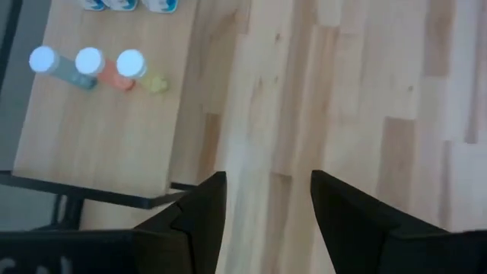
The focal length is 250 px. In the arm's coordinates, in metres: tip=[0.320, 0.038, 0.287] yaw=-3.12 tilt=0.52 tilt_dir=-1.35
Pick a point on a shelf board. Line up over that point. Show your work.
Shelf board: pixel (106, 130)
Where the gripper would land: (274, 180)
Gap right in the image ≈ -0.192 m
Gap up in the image ≈ 0.059 m
Image right, in the arm's axes = (cos(yaw), sin(yaw)) = (cos(-3.12), sin(-3.12)) = (-1.000, -0.022)
Image up, in the arm's axes = (-sin(yaw), cos(yaw)) = (0.022, -1.000)
Move = gap right × image right + gap up × image up = -0.192 × (-1.000, -0.022) + 0.059 × (0.022, -1.000) = (0.193, -0.055) m
Goal = tip + move = (0.320, 0.038) + (0.193, -0.055) = (0.513, -0.017) m
Distance to move = √(0.193² + (-0.055)²) = 0.201 m
Lined up before moving (within 0.02 m)? 0.201 ≥ 0.02, so no
